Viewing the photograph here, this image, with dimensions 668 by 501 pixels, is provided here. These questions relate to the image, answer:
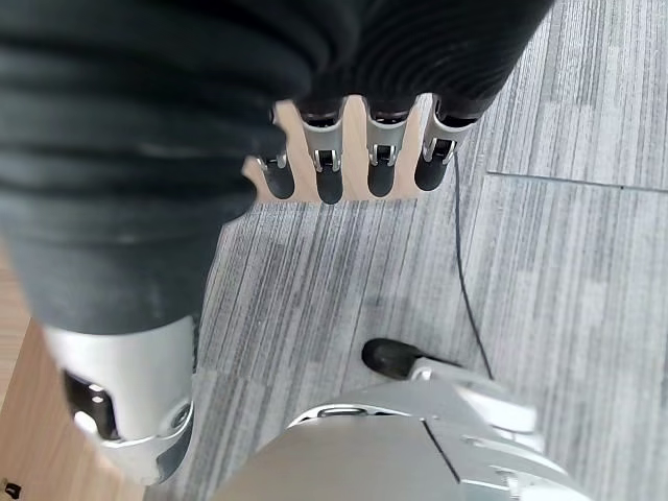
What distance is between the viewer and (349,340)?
61.8 cm

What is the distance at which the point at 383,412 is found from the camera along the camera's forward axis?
6.54 inches

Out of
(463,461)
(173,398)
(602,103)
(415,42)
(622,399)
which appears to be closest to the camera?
(415,42)

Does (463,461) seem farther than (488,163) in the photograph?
No

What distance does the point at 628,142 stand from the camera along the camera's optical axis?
57.9 cm

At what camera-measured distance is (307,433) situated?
155 mm

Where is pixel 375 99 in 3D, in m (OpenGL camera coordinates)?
(0.015, 0.044, -0.088)

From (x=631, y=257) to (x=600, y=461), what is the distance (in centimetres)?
33.1

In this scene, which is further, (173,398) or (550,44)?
(550,44)

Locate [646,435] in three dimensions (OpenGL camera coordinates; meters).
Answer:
(0.506, -0.262, -0.496)

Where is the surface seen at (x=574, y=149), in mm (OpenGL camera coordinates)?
(465, 209, -598)

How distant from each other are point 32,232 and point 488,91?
106 mm

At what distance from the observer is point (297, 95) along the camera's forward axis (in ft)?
0.229

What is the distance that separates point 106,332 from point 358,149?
17.46 inches

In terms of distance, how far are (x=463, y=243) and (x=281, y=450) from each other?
1.818ft

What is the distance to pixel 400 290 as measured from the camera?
0.616m

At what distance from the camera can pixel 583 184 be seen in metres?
0.585

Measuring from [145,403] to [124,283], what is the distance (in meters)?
0.039

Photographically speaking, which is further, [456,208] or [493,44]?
[456,208]

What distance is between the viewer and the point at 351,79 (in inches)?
3.11

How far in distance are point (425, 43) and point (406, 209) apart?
599 mm

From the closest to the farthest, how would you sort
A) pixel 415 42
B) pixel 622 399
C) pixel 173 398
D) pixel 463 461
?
1. pixel 415 42
2. pixel 173 398
3. pixel 463 461
4. pixel 622 399

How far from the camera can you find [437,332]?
58.9 centimetres
